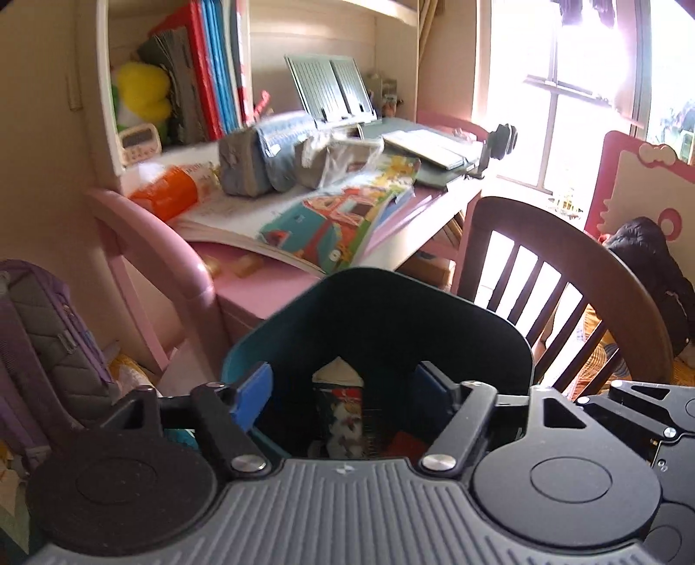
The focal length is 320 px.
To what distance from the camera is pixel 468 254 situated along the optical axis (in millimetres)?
591

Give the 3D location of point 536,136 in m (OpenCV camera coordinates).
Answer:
(1.667, -1.335, 2.234)

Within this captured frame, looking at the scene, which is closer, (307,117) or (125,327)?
(307,117)

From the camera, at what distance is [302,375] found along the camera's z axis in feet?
1.14

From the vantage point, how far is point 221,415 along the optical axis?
0.08m

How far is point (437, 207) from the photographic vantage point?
567mm

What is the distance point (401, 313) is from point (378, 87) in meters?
1.04

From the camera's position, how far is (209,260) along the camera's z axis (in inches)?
13.14

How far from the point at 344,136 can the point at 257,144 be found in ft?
0.43

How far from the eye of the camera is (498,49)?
3.354 ft

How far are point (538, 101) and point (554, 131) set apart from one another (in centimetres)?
28.3

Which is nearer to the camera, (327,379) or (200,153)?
(327,379)

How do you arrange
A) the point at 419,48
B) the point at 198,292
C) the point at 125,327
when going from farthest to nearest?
the point at 419,48 → the point at 125,327 → the point at 198,292

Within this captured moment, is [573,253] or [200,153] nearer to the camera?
[573,253]

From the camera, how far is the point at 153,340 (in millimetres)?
729

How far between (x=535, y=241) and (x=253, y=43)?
0.82m

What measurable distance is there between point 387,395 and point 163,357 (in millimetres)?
655

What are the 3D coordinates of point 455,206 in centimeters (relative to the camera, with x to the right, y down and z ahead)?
(24.1, -18.1, 66.3)

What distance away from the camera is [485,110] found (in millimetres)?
1109

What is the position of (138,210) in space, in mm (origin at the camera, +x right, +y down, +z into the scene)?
(-250, -97, 332)

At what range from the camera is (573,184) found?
2.20m

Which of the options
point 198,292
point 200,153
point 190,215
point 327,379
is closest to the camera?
point 198,292

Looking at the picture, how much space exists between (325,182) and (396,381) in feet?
0.96
